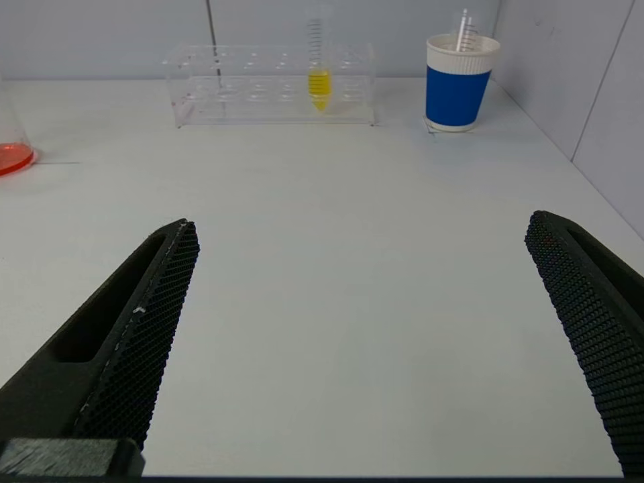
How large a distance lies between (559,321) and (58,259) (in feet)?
1.178

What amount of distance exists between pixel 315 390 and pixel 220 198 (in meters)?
0.217

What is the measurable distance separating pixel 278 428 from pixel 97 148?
0.391 meters

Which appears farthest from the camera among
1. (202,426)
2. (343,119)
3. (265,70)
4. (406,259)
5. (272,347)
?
(265,70)

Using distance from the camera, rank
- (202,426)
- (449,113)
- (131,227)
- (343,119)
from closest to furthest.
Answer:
1. (202,426)
2. (131,227)
3. (449,113)
4. (343,119)

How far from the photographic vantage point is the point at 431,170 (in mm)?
434

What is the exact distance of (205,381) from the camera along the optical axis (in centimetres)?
24.7

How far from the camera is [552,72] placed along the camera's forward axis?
1.581 feet

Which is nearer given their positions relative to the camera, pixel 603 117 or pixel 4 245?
pixel 4 245

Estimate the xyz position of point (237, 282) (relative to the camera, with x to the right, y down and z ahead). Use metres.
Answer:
(-0.059, 0.029, 0.310)

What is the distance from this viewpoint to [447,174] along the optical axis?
42.6 cm

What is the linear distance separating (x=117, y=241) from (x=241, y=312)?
0.437 ft

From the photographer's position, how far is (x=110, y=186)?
416 millimetres

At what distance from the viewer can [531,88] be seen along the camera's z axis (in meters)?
0.529

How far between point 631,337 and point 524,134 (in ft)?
1.548

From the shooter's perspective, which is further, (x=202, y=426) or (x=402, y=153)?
(x=402, y=153)

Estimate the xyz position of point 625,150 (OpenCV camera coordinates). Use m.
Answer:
(0.258, -0.077, 0.365)

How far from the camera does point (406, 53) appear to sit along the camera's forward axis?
64.3 cm

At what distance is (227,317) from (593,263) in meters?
0.227

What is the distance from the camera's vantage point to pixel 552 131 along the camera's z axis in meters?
0.484

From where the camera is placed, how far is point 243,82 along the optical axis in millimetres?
523

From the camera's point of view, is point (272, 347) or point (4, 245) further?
point (4, 245)

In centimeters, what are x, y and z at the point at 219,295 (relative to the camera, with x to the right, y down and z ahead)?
(-7.1, 3.7, 30.1)
